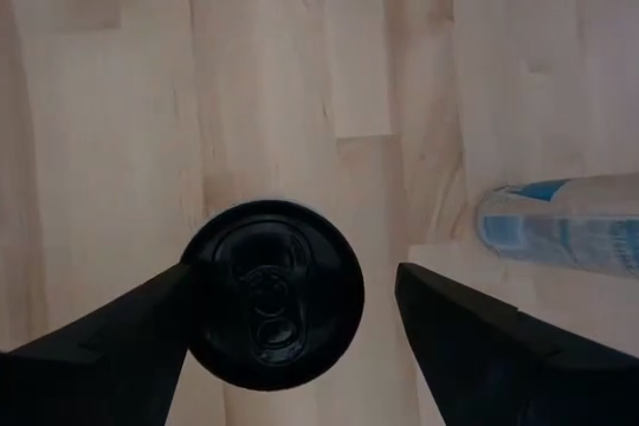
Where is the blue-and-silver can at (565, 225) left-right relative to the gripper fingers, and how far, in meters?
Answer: right by 0.143 m
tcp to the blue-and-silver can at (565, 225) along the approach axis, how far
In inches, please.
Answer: 3.5 in
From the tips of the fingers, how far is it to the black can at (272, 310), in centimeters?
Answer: 1.2 cm
